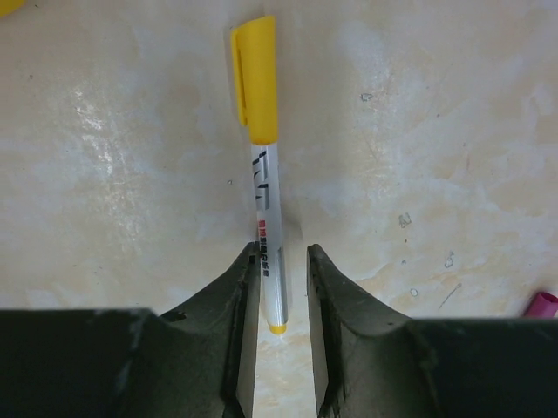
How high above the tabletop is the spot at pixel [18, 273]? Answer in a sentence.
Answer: It's 0 mm up.
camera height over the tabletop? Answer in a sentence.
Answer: It's 134 mm up.
